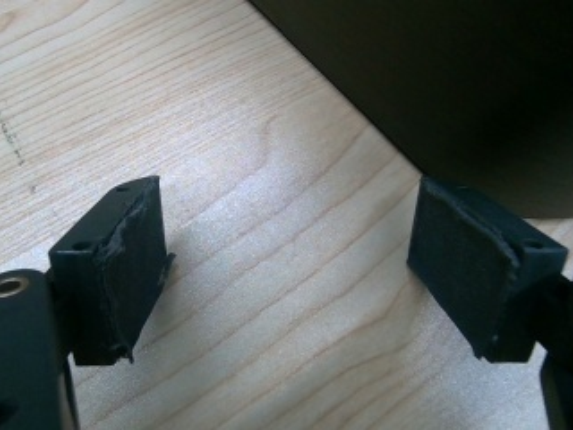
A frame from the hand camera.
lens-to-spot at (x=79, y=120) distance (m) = 0.118
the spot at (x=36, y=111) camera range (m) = 0.119
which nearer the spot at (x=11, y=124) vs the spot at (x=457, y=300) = spot at (x=457, y=300)
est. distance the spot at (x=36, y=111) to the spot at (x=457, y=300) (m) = 0.130
